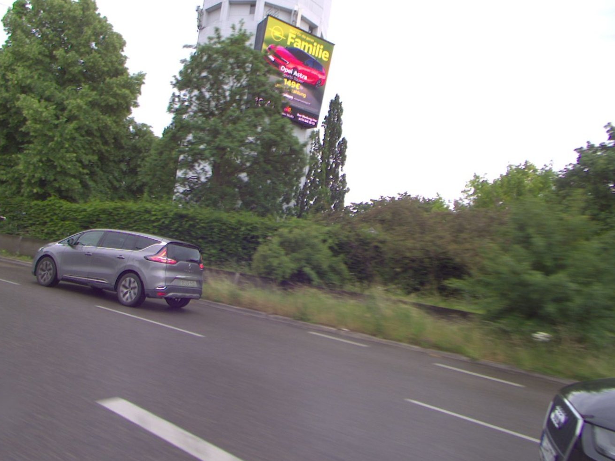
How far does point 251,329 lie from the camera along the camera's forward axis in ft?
31.9

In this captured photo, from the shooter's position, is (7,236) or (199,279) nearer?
(199,279)

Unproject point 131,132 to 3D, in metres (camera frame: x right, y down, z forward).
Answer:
(-9.85, -5.26, 25.34)

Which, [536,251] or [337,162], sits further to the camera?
[337,162]

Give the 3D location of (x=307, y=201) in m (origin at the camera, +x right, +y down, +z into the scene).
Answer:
(-0.16, -2.79, 46.95)

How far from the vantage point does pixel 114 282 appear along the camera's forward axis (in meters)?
10.1

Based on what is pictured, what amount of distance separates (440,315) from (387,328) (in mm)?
3209

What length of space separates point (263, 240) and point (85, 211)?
25.5 feet

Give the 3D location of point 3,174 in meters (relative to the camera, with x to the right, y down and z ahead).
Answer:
(-13.59, -2.43, 19.82)

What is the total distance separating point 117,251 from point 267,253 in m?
5.30

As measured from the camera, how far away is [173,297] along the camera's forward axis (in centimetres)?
962

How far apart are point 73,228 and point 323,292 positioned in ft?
36.2

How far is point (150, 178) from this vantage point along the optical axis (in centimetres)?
2009

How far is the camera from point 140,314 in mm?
9220

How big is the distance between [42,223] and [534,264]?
18.2 metres

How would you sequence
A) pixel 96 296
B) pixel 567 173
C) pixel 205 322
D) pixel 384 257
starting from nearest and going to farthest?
pixel 205 322 → pixel 96 296 → pixel 384 257 → pixel 567 173

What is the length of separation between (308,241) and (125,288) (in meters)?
6.59

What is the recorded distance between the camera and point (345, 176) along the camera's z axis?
188 feet

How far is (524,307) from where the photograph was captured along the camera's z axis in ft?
35.0

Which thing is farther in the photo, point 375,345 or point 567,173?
point 567,173

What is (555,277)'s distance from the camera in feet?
31.0

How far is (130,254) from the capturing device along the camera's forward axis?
10155mm

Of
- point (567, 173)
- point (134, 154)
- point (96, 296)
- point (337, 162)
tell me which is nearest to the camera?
point (96, 296)
